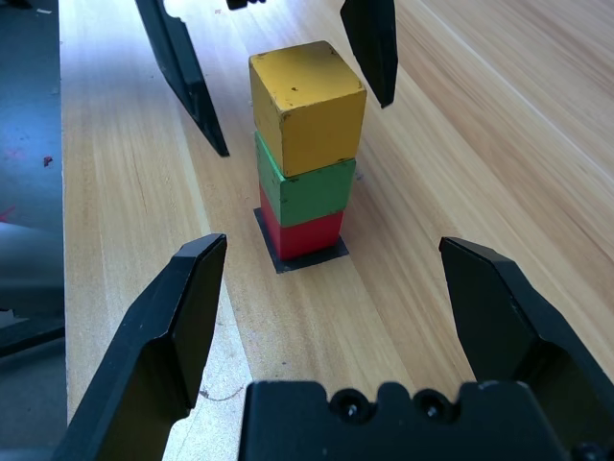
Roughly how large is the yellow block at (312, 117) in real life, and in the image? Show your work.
Actual span ≈ 5.5 cm
Endpoints: (297, 46), (323, 167)
Span in the image = √((323 − 297)² + (167 − 46)²) = 124 px
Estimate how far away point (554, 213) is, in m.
0.27
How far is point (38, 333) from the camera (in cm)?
84.2
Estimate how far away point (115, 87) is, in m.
0.33
